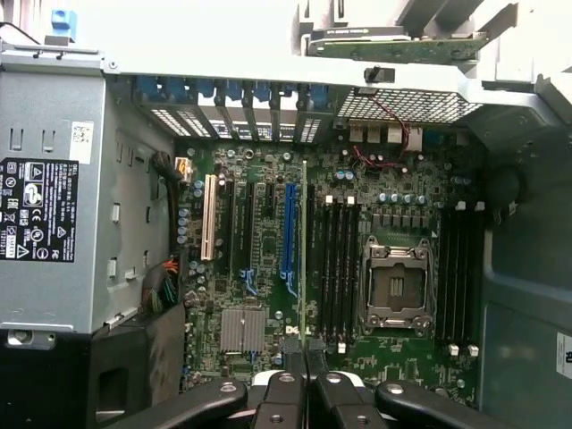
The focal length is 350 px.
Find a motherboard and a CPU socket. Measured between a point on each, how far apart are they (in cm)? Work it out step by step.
Motherboard: pixel (340, 241), depth: about 36.6 cm
CPU socket: pixel (394, 290), depth: about 36.6 cm
Offset in the image plane: about 7.5 cm
Depth offset = 36.6 - 36.6 = 0.0 cm
Straight-line distance = sqrt(offset in the image plane^2 + depth offset^2) = sqrt(7.5^2 + 0.0^2) = 7.5 cm
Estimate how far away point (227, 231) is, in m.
0.363
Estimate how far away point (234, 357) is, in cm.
36.4
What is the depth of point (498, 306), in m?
0.343
